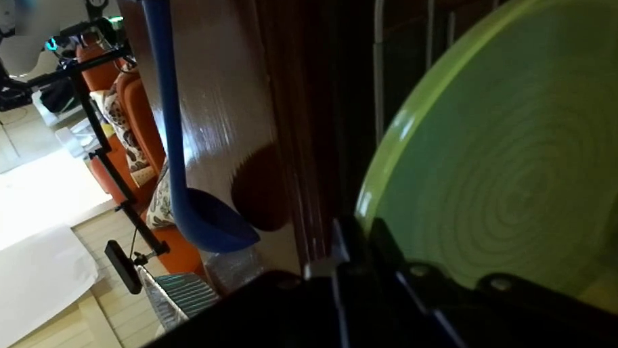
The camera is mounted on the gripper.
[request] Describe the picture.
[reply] A sideways view shows a green round dish by a dark gripper, a blue ladle on a shiny brown surface, and orange seating with patterned cushions in the background.
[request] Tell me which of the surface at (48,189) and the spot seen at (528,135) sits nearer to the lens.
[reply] It looks like the spot seen at (528,135) is nearer.
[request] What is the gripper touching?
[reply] A round green dish, it seems.
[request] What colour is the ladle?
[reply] The ladle is blue.
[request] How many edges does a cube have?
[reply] A cube has twelve edges.
